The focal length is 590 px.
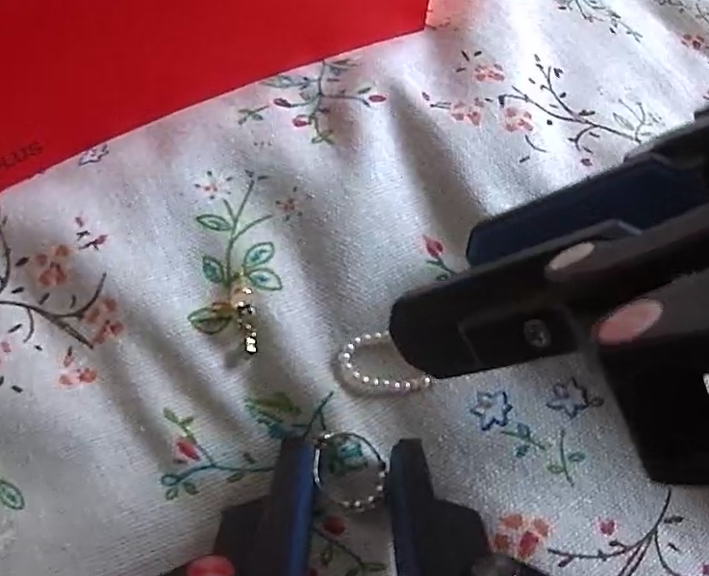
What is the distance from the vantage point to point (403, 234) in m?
0.146

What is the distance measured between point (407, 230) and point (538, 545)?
0.264 feet

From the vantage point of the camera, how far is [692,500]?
111 mm

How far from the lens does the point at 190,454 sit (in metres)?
0.114

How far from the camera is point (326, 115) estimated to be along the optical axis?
16.2 centimetres

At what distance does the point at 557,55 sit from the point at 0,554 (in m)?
0.218

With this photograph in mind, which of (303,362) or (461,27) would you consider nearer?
(303,362)

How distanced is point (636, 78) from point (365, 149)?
110 millimetres

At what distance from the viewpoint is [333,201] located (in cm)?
14.8

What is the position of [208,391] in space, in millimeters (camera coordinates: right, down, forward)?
(-31, 22, 122)

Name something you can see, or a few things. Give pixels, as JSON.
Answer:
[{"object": "small silver ring", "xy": [342, 454]}]

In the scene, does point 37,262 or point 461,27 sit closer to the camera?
point 37,262

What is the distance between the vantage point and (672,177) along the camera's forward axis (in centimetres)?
10.0

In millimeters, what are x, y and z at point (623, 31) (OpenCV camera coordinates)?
(106, -102, 200)

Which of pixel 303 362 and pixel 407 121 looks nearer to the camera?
pixel 303 362

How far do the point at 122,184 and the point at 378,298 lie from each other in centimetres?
7.3

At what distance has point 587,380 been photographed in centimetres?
12.9

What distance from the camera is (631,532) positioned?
109 millimetres
